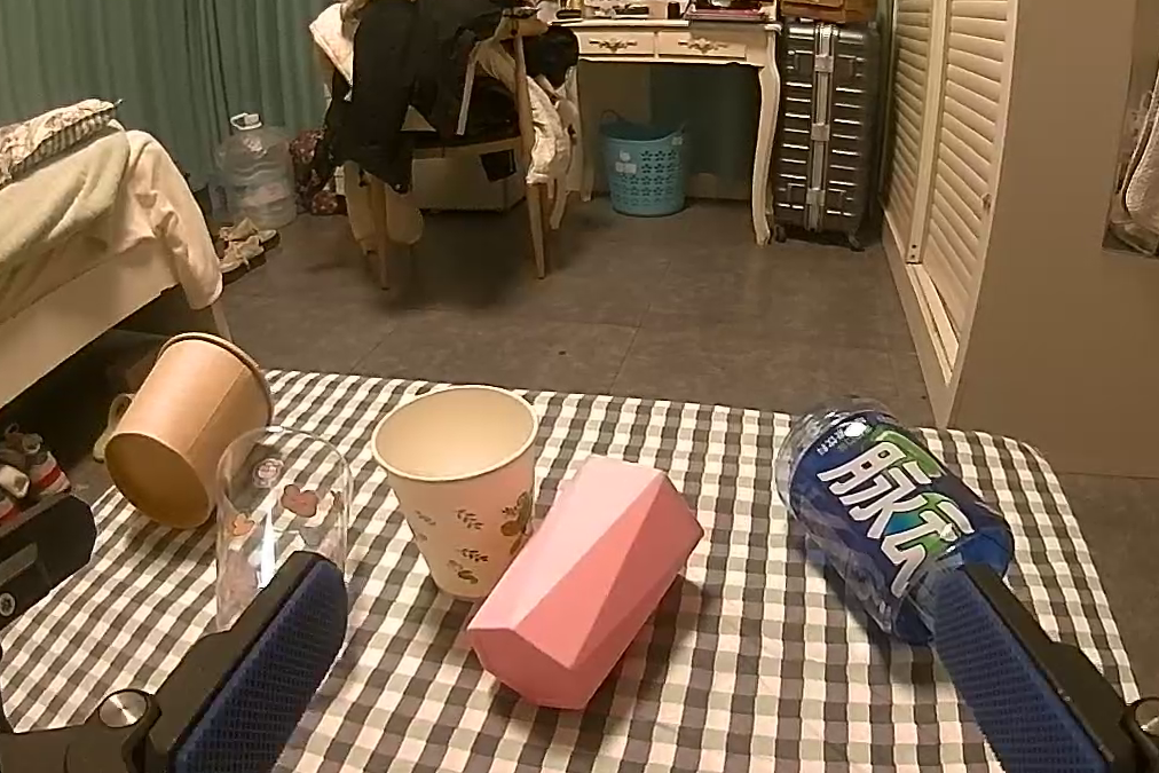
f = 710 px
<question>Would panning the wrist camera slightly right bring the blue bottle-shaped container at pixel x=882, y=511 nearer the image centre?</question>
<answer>Yes.</answer>
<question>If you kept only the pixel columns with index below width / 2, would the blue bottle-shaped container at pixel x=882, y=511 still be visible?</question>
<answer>No.</answer>
